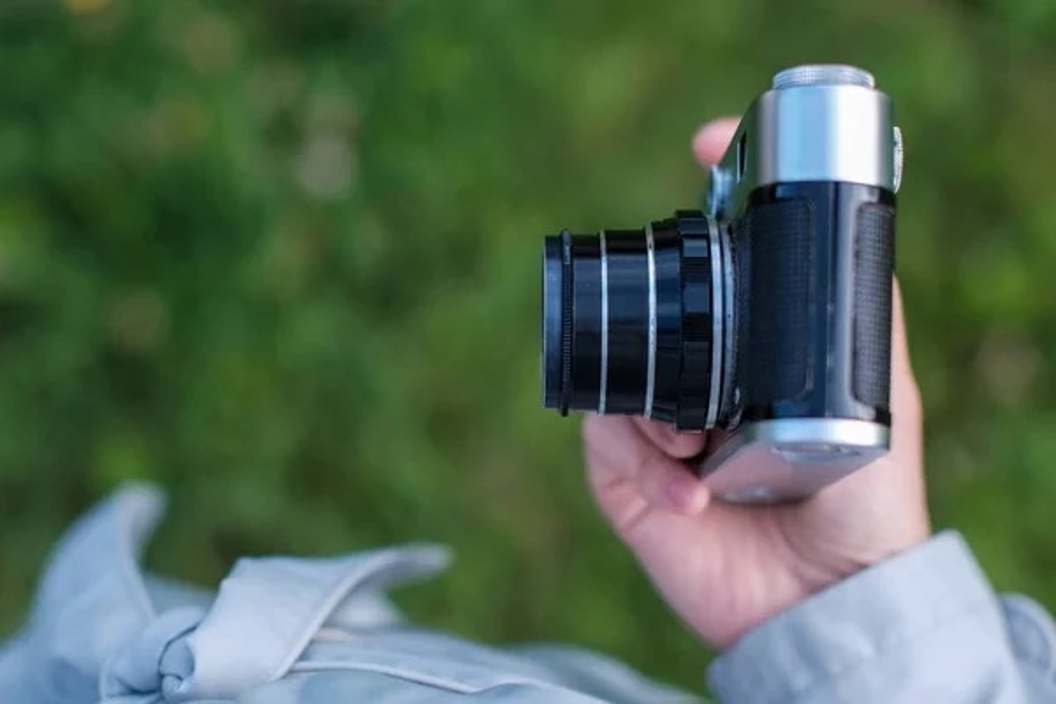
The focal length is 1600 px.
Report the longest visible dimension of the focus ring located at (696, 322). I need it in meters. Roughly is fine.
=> 0.05 meters
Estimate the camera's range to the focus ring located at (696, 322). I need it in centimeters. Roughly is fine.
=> 38 centimeters
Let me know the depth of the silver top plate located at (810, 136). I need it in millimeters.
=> 351 millimeters
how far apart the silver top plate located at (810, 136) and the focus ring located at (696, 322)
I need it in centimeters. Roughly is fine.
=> 5 centimeters
